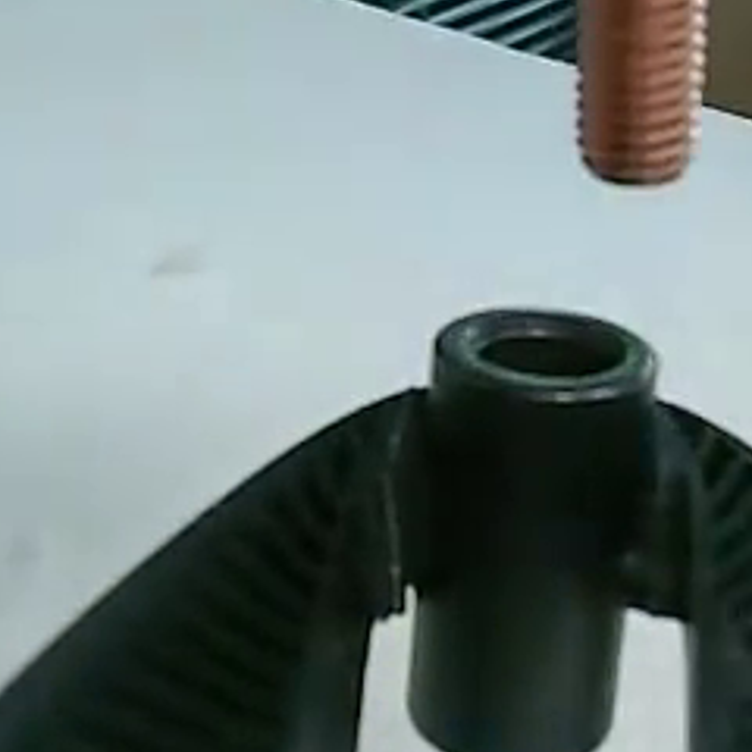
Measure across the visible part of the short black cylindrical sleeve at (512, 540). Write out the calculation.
Actual size ≈ 1.6 cm
Edges: (431, 533), (625, 551)
Size in pixels = √((625 - 431)² + (551 - 533)²) = 195 px
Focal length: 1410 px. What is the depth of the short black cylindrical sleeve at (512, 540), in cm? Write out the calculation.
Depth = focal length × actual size / size in pixels = 1410 × 1.6 / 195 = 11.6 cm
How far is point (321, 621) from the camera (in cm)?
9.7
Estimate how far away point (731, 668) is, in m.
0.090
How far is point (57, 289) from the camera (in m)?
0.401
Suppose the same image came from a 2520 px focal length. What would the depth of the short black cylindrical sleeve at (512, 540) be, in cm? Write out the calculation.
Depth = focal length × actual size / size in pixels = 2520 × 1.6 / 195 = 20.7 cm
